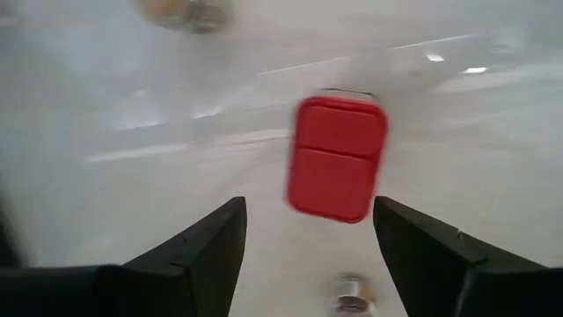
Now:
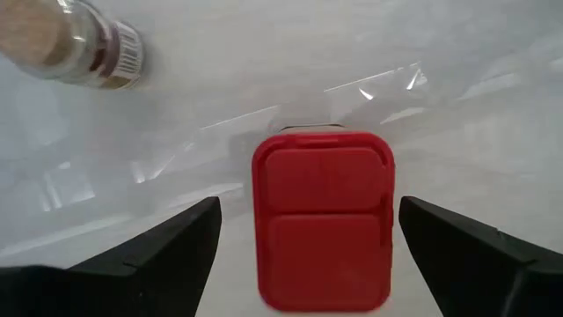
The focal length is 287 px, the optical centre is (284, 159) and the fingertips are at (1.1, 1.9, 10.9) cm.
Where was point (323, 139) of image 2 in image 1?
[343, 104]
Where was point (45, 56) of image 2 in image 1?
[161, 8]
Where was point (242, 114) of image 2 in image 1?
[293, 67]
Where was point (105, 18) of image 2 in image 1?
out of view
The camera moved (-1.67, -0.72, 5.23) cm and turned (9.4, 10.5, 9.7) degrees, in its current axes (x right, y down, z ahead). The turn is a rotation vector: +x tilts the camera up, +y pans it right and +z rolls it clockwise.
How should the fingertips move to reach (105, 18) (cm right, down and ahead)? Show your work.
Same point in image 1: out of view, so can't triangulate
Estimated depth ≈ 14.3 cm
Right of the camera ≈ -9.1 cm
Down from the camera ≈ -7.1 cm
Offset = (right, down, depth) − fingertips = (-9.1, -7.1, 14.3) − (1.1, 1.9, 10.9) = (-10.2, -9.0, 3.4) cm
Between the fingers? no
